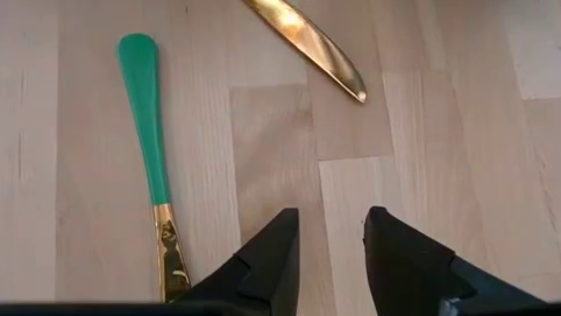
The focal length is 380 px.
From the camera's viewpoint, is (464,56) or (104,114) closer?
(104,114)

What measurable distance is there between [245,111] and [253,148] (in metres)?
0.023

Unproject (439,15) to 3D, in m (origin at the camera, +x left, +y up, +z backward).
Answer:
(-0.107, 0.096, -0.252)

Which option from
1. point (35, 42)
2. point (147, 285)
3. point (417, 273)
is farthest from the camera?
point (35, 42)

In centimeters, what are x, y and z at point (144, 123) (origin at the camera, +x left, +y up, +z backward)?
(7.5, 1.9, -21.2)

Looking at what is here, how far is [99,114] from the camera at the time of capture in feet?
0.700

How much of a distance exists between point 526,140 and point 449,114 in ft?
0.177

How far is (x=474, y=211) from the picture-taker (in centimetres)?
22.2

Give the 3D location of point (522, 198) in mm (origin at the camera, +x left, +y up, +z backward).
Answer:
(-150, -25, -226)

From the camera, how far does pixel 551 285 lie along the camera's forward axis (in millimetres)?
215

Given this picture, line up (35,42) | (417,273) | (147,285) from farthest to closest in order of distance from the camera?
(35,42)
(147,285)
(417,273)

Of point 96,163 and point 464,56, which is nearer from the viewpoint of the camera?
point 96,163

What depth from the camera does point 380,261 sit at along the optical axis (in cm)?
8.6

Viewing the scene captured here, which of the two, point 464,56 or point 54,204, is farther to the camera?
point 464,56

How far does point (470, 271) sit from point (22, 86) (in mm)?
238

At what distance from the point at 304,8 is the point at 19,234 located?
0.206 metres

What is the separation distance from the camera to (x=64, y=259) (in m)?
0.194

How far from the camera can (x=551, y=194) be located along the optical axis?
0.229 metres

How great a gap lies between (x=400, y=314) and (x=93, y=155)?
0.186 m

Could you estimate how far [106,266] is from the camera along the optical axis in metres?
0.195

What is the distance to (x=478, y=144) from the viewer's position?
0.762ft

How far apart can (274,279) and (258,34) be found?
19.7cm

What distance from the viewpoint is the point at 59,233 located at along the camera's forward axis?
197 millimetres
